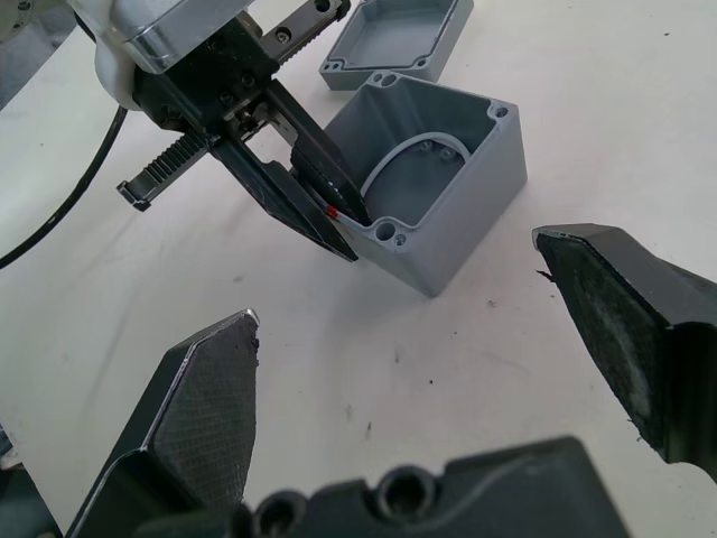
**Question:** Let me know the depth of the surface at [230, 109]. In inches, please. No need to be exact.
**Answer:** Looks like 6 in.

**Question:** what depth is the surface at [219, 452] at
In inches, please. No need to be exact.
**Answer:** Roughly 3 in from the viewpoint.

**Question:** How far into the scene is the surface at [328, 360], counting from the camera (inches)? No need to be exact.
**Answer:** Its depth is about 7 in.

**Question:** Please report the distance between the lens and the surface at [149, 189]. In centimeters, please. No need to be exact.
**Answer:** Maybe 18 cm.

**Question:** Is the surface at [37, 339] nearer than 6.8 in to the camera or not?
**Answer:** No.

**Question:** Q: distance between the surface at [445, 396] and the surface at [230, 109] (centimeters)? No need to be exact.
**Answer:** Around 13 cm, point to point.

